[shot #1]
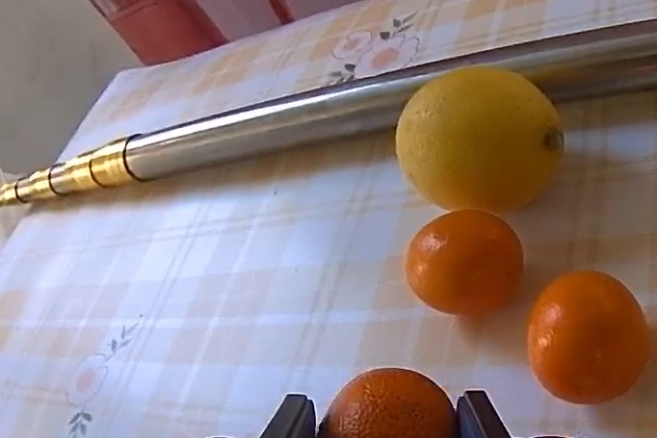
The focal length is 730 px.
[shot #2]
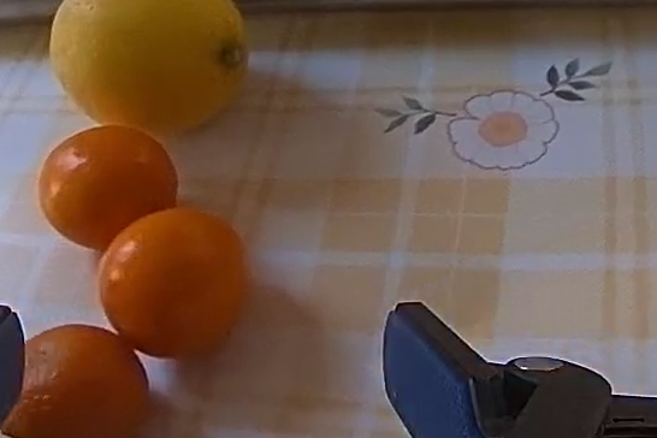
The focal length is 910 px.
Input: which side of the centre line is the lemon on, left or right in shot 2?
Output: Left
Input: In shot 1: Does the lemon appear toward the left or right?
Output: Right
